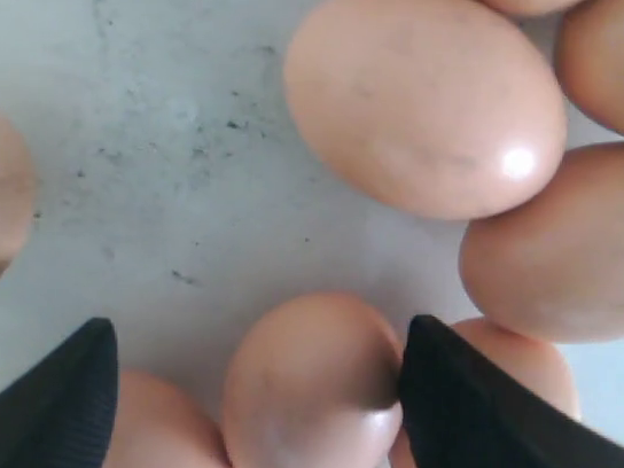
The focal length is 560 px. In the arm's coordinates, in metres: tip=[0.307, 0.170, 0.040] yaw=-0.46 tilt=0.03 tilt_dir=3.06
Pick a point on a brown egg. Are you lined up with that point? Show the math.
Brown egg: pixel (421, 94)
Where the gripper would land: (263, 358)
Offset right in the picture: about 0.027 m
Offset up in the picture: about 0.056 m
Picture right, in the arm's axes = (cos(yaw), sin(yaw)) = (cos(-0.46), sin(-0.46)) = (0.896, -0.444)
Picture up, in the arm's axes = (-sin(yaw), cos(yaw)) = (0.444, 0.896)
Move = offset right * picture right + offset up * picture up = 0.027 * (0.896, -0.444) + 0.056 * (0.444, 0.896) = (0.049, 0.038) m
New position = tip + move = (0.307, 0.170) + (0.049, 0.038) = (0.356, 0.208) m
Distance to move = sqrt(0.049^2 + 0.038^2) = 0.062 m
Lined up (within 0.02 m)? 0.062 >= 0.02, so no
